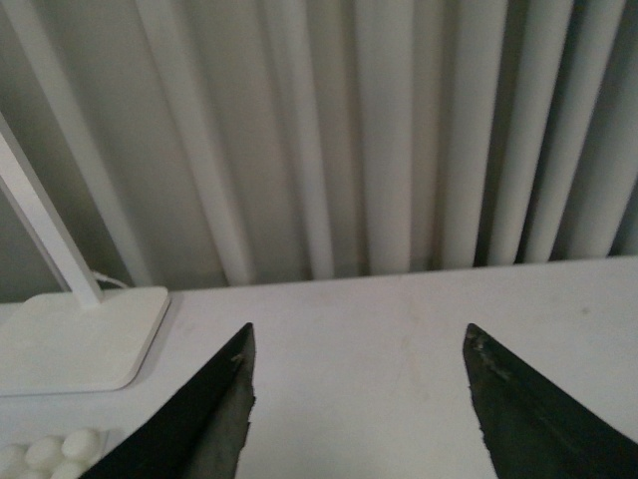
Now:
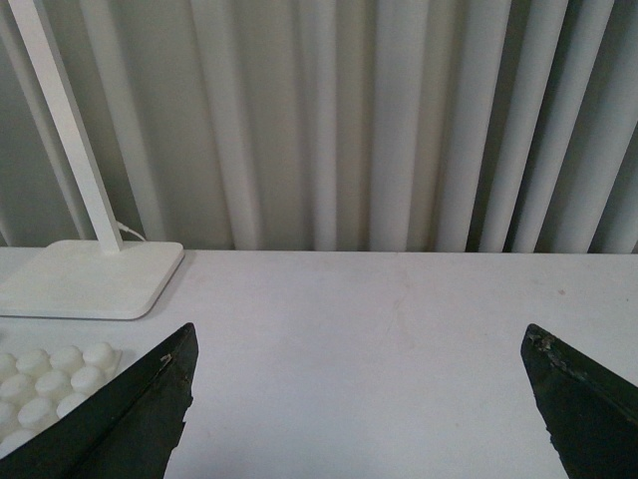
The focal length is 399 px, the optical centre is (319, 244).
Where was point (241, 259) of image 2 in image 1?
[232, 298]
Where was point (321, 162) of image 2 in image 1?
[308, 185]
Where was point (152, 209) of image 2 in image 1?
[131, 250]
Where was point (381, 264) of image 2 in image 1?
[384, 291]
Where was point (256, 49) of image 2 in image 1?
[222, 69]
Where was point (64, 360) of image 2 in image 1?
[41, 457]
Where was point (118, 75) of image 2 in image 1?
[70, 114]
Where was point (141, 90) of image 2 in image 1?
[100, 126]
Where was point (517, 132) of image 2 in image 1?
[525, 135]
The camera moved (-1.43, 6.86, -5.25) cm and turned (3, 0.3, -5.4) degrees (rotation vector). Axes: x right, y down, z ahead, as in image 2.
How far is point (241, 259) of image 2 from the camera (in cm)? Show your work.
In image 1: (232, 298)
Lens distortion: small
With the camera's turn undone = (232, 298) rotated by (-3, -0.3, 5.4) degrees = (223, 311)
Shift in y = 311 - 259 = 52 px
Pixels from centre = 311 - 244 = 67 px
Depth = (focal length * move down - pixels from centre * move ahead) / shift = (399 * 6.86 - 67 * (-5.25)) / 52 = (2737.14 - (-351.75)) / 52 = 3088.89 / 52 = 59.4 cm
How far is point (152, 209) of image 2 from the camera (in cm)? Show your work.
In image 1: (131, 250)
Lens distortion: small
With the camera's turn undone = (131, 250) rotated by (-3, -0.3, 5.4) degrees = (128, 253)
Shift in y = 253 - 209 = 44 px
Pixels from centre = 253 - 244 = 9 px
Depth = (focal length * move down - pixels from centre * move ahead) / shift = (399 * 6.86 - 9 * (-5.25)) / 44 = (2737.14 - (-47.25)) / 44 = 2784.39 / 44 = 63.3 cm
